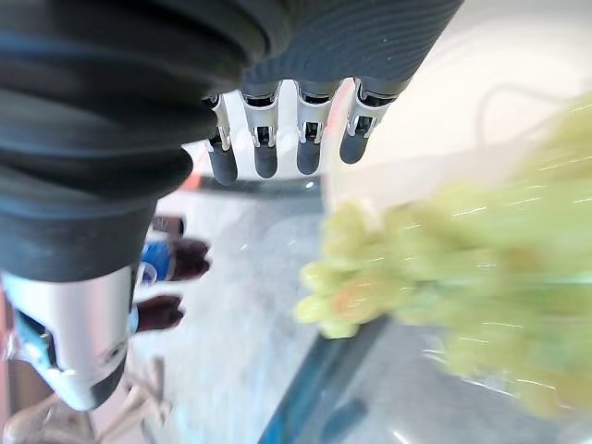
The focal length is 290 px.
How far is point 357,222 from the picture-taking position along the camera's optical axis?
4.48 inches

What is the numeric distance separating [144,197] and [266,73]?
51 mm

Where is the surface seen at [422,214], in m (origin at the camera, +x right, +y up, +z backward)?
(0.043, 0.007, -0.091)

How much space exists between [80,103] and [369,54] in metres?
0.072

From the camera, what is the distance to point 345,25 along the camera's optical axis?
0.222 feet

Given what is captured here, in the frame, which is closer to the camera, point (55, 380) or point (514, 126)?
point (55, 380)

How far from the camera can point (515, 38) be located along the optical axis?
7.55 inches

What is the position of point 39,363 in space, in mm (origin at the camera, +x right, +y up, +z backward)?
(-60, -32, -72)

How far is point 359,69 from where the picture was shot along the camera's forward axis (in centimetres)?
8.9

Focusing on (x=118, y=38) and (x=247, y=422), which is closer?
(x=118, y=38)

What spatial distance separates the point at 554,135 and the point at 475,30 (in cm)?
16.8

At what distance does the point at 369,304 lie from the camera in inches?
4.31

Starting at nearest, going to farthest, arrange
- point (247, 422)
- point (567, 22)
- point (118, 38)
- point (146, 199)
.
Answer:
point (118, 38) < point (146, 199) < point (567, 22) < point (247, 422)

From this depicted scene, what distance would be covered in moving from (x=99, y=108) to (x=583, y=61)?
0.837 feet

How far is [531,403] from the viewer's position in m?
0.085

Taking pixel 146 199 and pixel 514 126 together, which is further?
pixel 514 126

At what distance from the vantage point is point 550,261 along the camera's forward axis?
7.5cm

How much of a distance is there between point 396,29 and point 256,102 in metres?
0.066

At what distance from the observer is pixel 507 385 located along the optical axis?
84 mm

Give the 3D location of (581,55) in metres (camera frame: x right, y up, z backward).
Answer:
(0.178, 0.107, -0.169)

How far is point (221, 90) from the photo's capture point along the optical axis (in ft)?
0.210

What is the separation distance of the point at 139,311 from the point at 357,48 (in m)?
0.464

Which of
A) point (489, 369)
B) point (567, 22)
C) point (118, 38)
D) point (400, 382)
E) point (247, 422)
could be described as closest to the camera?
point (118, 38)
